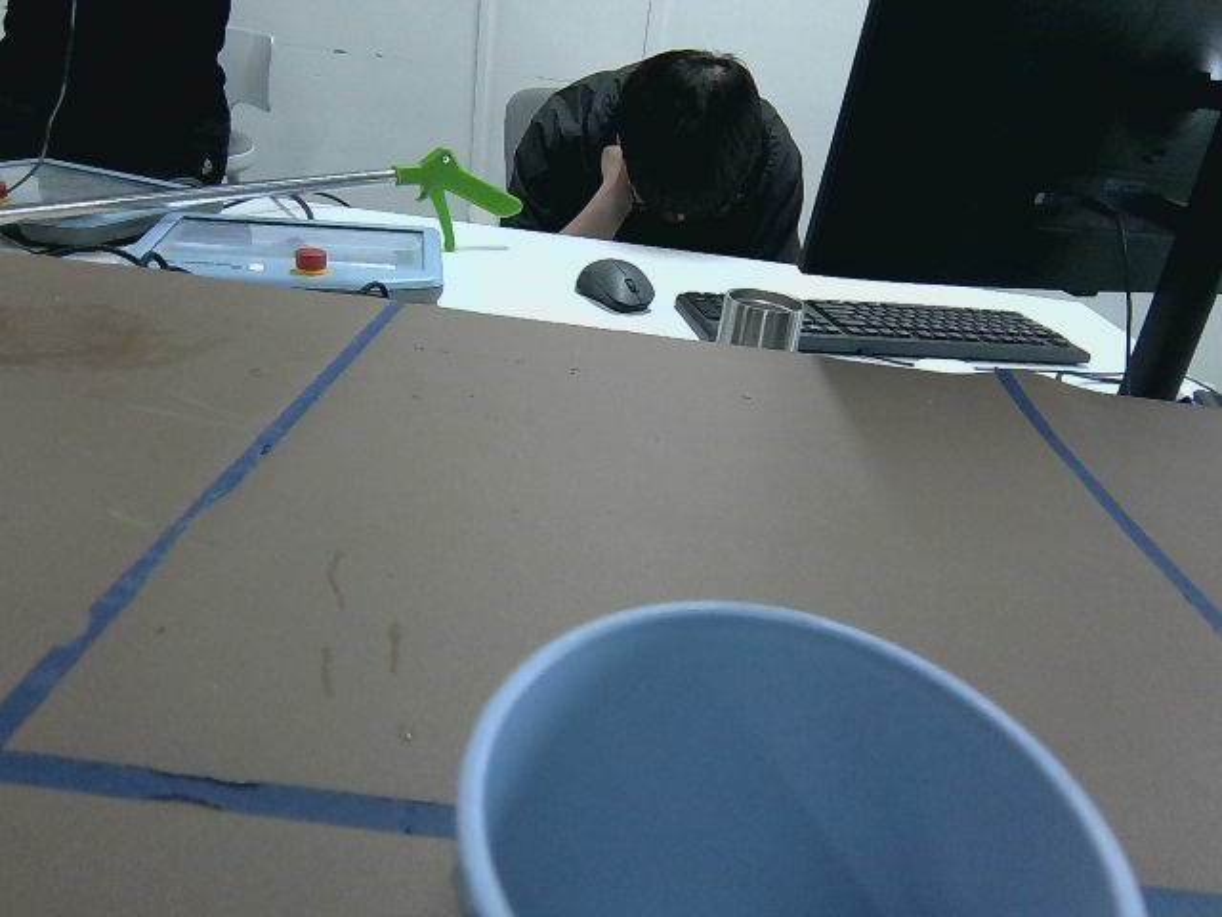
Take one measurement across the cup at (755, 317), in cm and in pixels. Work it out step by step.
Real size ≈ 5.4 cm
Opposite edges: (723, 314), (801, 323)
Apparent size = √((801 − 723)² + (323 − 314)²) = 79 px
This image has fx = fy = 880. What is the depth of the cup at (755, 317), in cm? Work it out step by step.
Depth = focal length × real size ÷ apparent size = 880 × 5.4 ÷ 79 = 60.2 cm
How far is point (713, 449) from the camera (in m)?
0.442
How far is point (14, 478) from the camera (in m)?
0.342
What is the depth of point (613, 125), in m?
1.314
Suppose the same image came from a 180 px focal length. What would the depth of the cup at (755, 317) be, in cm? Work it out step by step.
Depth = focal length × real size ÷ apparent size = 180 × 5.4 ÷ 79 = 12.3 cm
